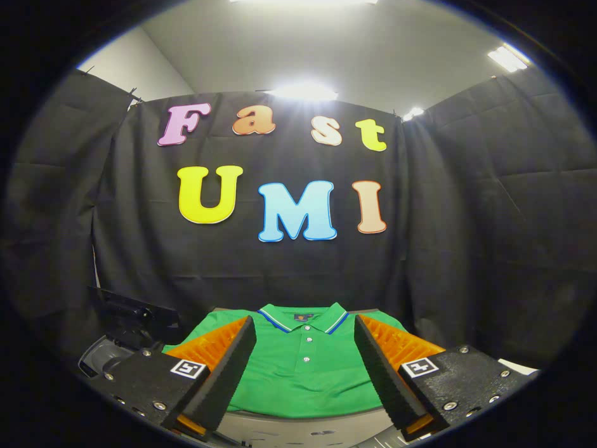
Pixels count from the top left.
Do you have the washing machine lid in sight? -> no
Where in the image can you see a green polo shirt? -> <304, 376>
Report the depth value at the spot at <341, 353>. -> The distance from the camera to the spot at <341, 353> is 23.1 centimeters.
